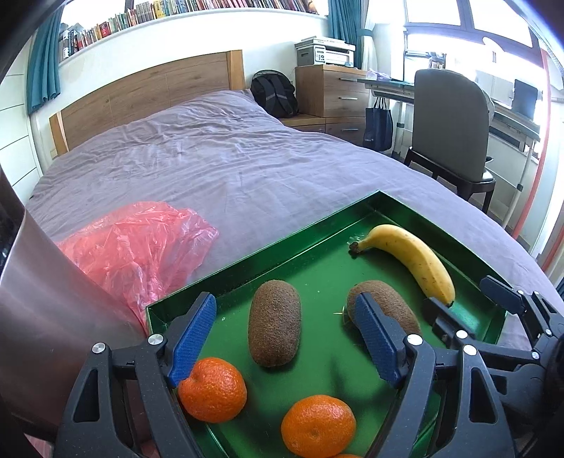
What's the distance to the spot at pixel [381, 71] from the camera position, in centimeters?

About 132.3 centimeters

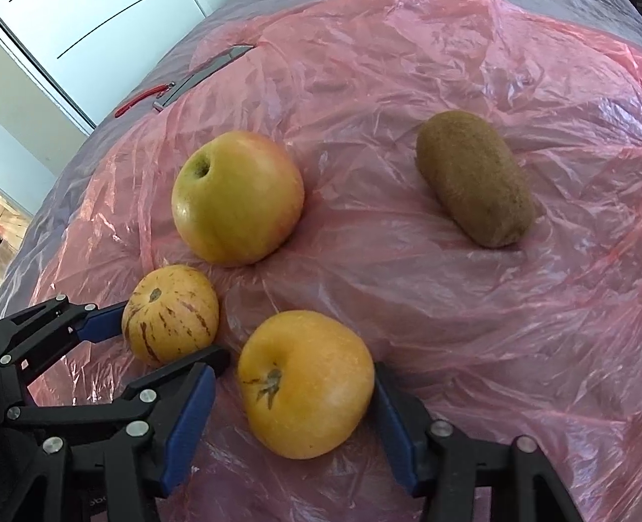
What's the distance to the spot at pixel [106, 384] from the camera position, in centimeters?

About 13.5 centimeters

